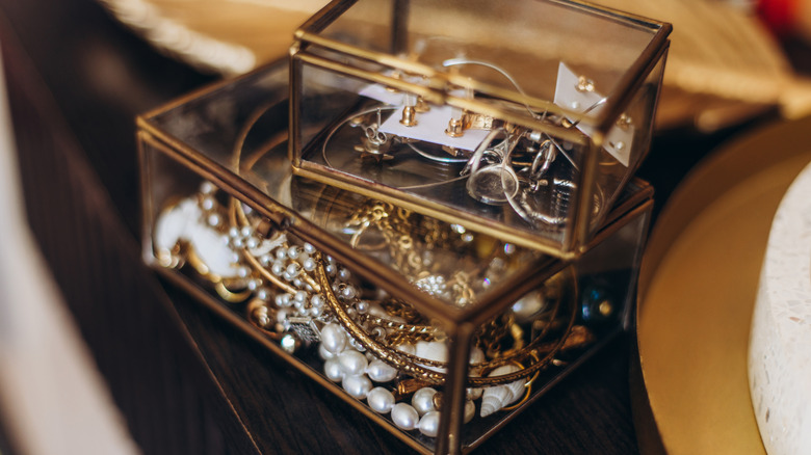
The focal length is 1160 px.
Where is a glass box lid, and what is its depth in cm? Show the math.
Position in the image: (338, 214)
Opposite edges: (147, 114), (554, 272)
Size in the image = sqrt((554 - 147)**2 + (272 - 114)**2) = 437 px
Physical size ~ 15.5 cm
Distance from the camera = focal length * physical size / size in the image = 1160 * 15.5 / 437 = 41.1 cm
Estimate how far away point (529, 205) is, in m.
0.391
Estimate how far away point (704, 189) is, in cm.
46.7
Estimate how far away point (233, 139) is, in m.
0.450
